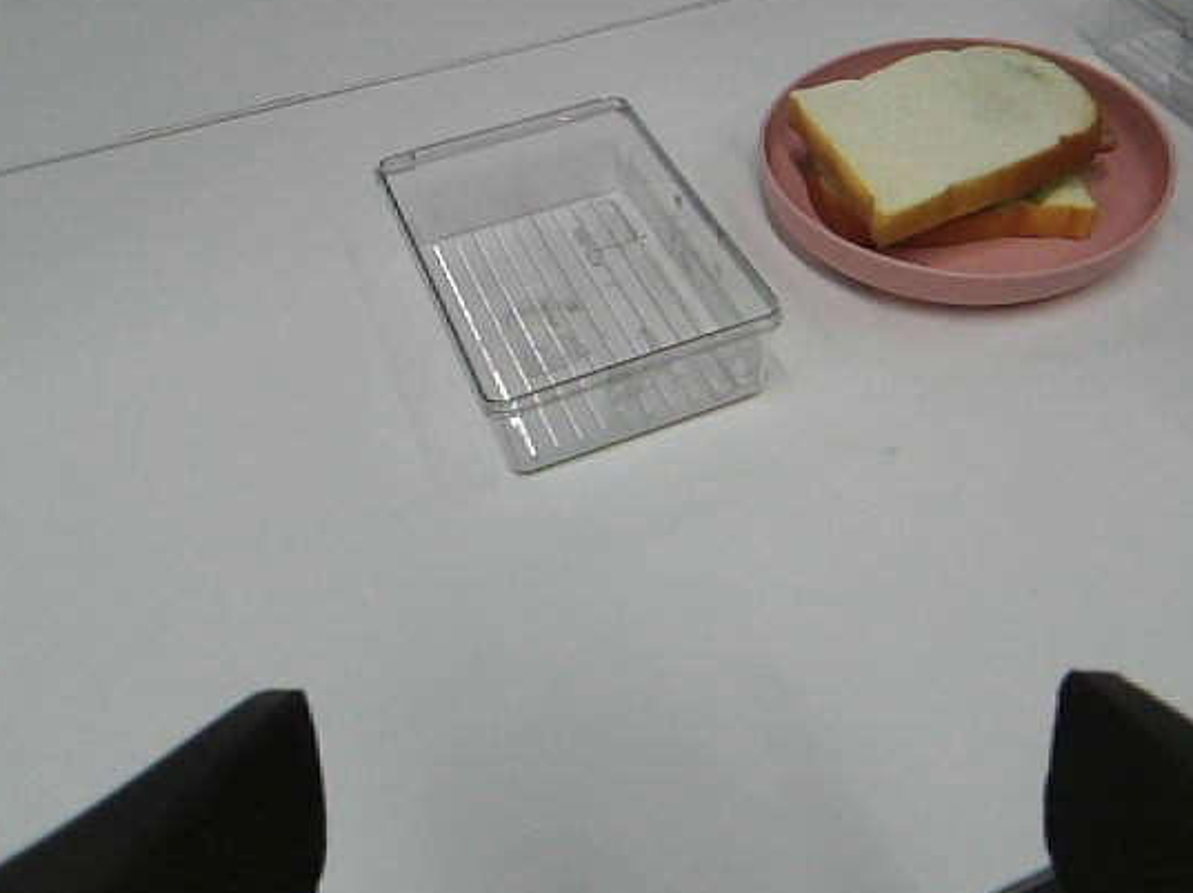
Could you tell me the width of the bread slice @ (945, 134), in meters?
0.137
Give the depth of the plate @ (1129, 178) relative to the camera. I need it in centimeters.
56.5
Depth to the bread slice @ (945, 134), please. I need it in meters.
0.535
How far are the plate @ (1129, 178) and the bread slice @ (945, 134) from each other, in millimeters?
107
